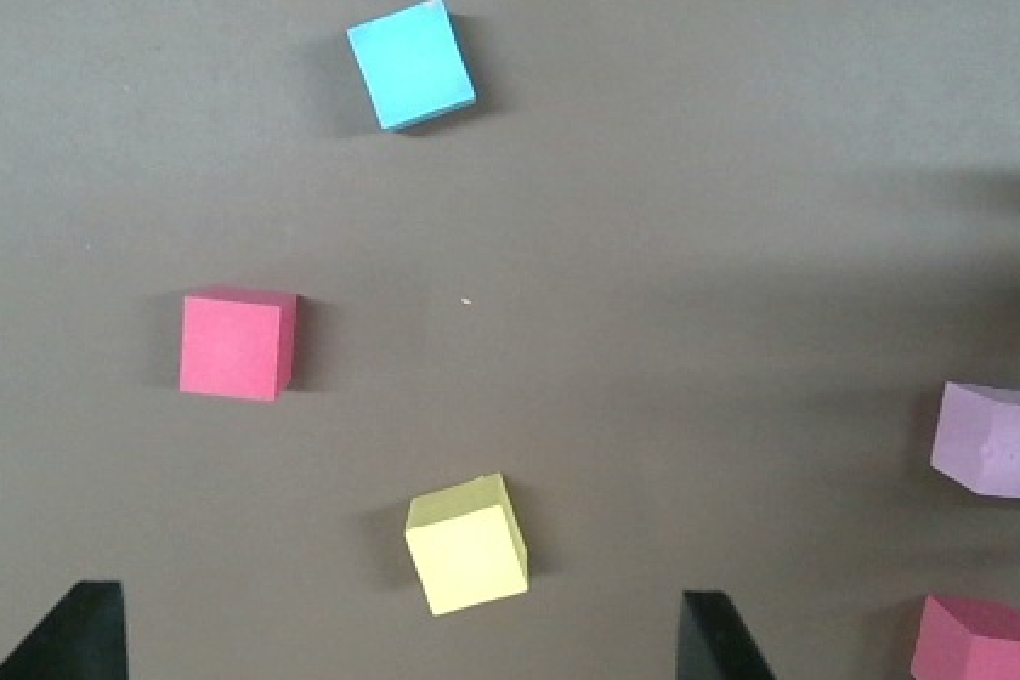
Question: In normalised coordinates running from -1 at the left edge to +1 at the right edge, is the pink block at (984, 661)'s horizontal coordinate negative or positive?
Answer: positive

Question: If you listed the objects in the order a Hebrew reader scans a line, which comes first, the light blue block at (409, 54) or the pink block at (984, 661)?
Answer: the pink block

